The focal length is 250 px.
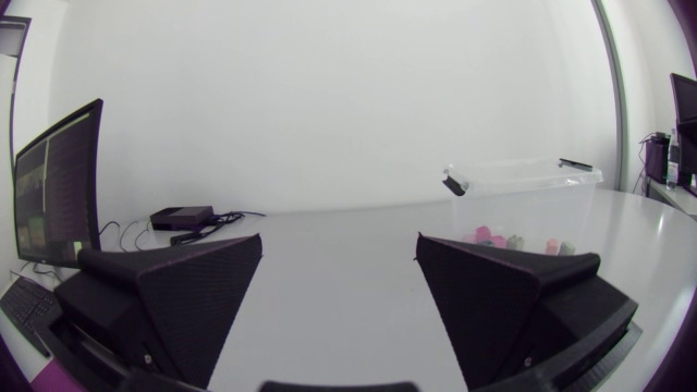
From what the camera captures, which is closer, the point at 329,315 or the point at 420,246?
the point at 420,246

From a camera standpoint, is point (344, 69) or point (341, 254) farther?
point (344, 69)

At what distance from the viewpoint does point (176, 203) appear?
849mm

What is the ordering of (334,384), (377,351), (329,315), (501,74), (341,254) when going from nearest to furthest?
(334,384) < (377,351) < (329,315) < (341,254) < (501,74)

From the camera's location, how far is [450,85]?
714 mm

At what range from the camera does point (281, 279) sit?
0.427 m

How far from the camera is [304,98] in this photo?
753mm

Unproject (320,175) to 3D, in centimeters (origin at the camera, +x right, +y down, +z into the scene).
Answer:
(-5.7, -0.5, 79.5)

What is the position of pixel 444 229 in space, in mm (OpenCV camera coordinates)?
(263, 128, 562)

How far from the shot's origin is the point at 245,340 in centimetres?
26.6

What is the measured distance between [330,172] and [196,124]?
52.7cm

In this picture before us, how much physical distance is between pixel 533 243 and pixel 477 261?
35.0 centimetres

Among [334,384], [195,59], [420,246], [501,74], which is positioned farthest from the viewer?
[195,59]

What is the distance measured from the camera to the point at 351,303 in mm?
344

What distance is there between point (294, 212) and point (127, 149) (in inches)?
33.61

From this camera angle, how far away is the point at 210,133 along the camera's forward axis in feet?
2.593

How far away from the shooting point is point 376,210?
2.518 feet

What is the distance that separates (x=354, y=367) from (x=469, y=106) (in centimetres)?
79.8

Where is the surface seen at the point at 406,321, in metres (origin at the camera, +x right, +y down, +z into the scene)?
(0.093, 0.195, 0.285)

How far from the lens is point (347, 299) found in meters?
0.352

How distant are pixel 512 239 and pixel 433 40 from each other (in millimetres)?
680

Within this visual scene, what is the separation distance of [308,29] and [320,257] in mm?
692

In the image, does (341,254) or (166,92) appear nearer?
(341,254)
